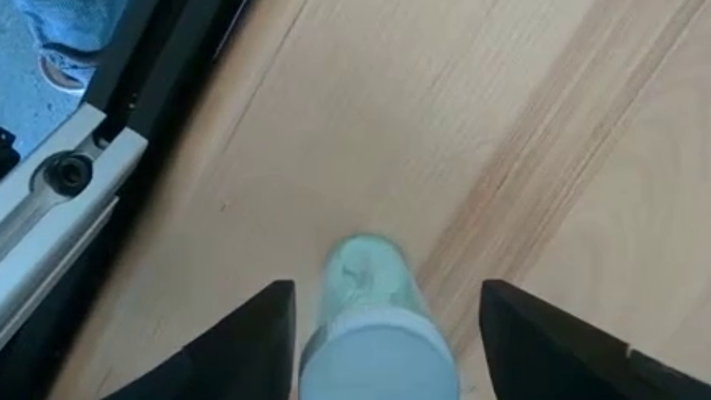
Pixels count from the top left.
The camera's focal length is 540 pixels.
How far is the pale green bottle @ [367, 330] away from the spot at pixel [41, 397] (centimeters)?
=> 13.1
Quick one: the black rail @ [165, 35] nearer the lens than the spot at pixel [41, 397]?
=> yes
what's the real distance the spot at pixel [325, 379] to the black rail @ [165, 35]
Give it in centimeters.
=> 9.7
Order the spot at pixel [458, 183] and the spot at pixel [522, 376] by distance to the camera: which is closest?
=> spot at pixel [522, 376]
